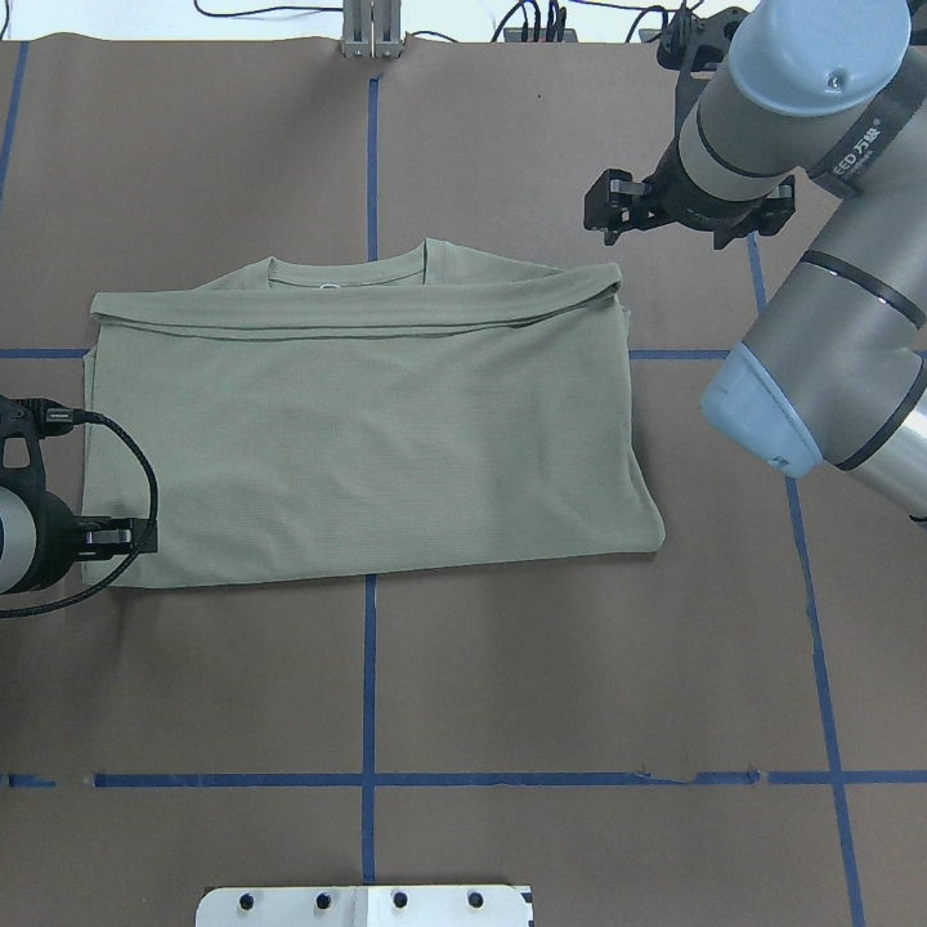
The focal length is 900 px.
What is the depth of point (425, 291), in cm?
90.5
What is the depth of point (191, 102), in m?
1.02
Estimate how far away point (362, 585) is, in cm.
81.7
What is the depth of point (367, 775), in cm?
76.1
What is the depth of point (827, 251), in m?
0.49
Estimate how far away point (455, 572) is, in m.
0.82
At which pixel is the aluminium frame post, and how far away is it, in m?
(371, 27), 0.990 m
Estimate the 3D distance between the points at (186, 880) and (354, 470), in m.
0.37
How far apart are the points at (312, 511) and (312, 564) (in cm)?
4.9
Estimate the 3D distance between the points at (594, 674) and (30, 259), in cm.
69.5
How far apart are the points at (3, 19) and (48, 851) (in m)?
1.03
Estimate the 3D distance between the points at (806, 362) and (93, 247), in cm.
71.9
